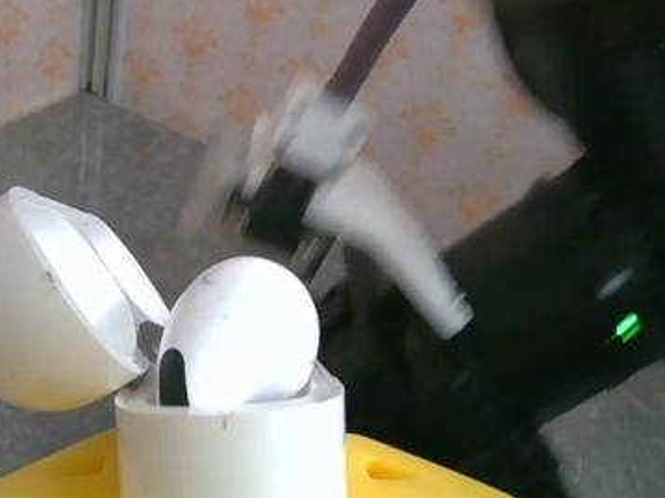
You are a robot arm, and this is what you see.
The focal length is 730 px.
* **distant one of the white charging case near x=230, y=491, point x=499, y=130:** Point x=499, y=130.
* **which farther point x=232, y=365 or point x=349, y=147:** Point x=349, y=147.
* **how much farther point x=491, y=132 is than point x=234, y=454:** 67 cm.
* **viewer distance to point x=54, y=236:** 8 cm.
* **depth at point x=260, y=112:** 82 cm.
* **dist point x=234, y=454 to point x=54, y=236:** 4 cm.
